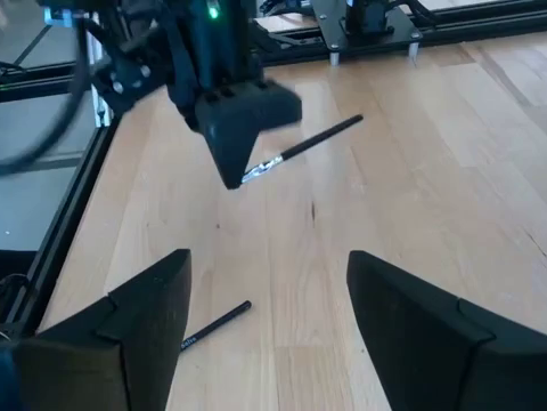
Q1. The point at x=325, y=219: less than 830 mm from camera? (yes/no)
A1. yes

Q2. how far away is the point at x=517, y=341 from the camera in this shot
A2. 64 mm

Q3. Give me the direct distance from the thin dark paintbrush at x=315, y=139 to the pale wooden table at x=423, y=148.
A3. 110 mm

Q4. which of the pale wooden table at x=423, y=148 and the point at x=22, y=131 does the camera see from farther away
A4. the point at x=22, y=131

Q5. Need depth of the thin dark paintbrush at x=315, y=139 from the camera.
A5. 415 mm

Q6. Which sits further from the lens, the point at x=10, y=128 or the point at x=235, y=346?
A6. the point at x=10, y=128

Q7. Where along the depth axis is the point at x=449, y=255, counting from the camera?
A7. 302 mm

